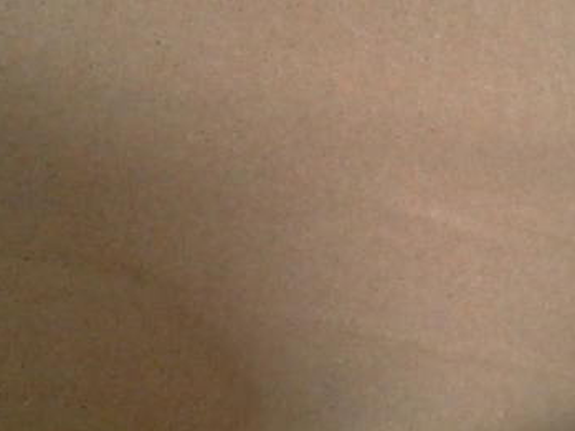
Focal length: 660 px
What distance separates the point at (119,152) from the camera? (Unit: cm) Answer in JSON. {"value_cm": 10.5}
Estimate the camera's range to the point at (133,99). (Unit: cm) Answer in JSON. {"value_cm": 10.8}
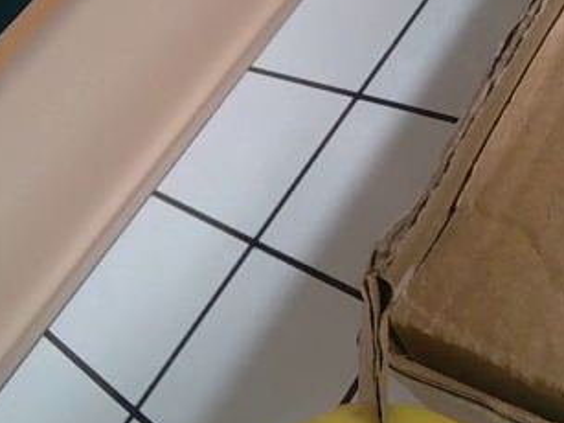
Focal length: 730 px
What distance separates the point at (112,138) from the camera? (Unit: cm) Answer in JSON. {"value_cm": 47.0}
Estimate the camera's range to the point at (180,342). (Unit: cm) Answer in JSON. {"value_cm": 37.1}
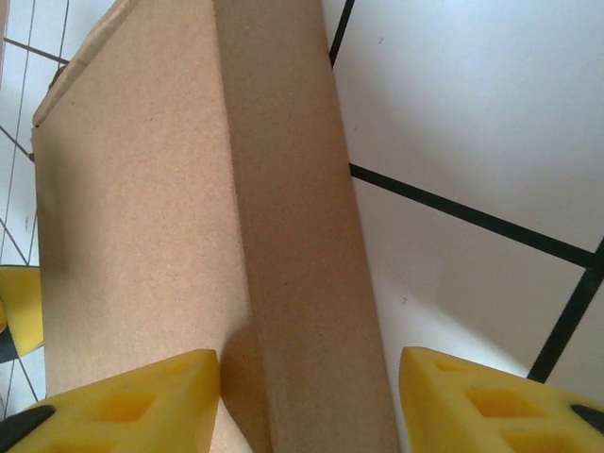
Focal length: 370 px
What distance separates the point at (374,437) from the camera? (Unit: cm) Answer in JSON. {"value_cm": 10.6}
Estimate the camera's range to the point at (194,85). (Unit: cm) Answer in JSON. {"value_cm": 10.4}
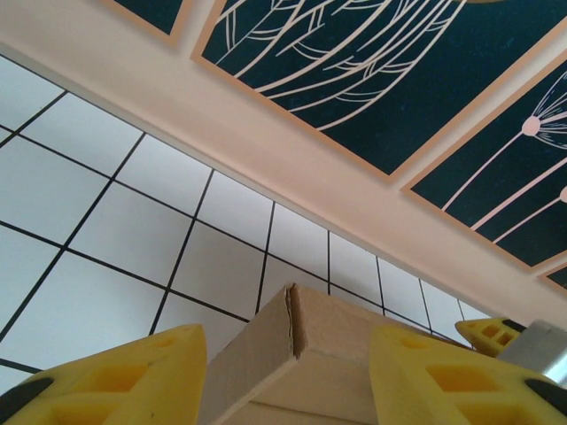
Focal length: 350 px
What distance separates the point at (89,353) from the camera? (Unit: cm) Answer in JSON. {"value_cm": 27.6}
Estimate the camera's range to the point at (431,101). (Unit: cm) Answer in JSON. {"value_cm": 43.8}
